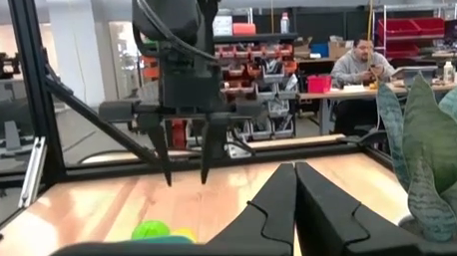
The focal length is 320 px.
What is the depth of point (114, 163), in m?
0.783
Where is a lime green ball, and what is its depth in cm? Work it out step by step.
Position in the image: (150, 229)
Edges: (132, 232), (167, 227)
Apparent size = √((167 - 132)² + (232 - 227)²) = 35 px
Physical size ≈ 4.8 cm
Depth = focal length · physical size / apparent size = 320 · 4.8 / 35 = 43.9 cm
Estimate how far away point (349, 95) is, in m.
2.842
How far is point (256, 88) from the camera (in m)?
2.684
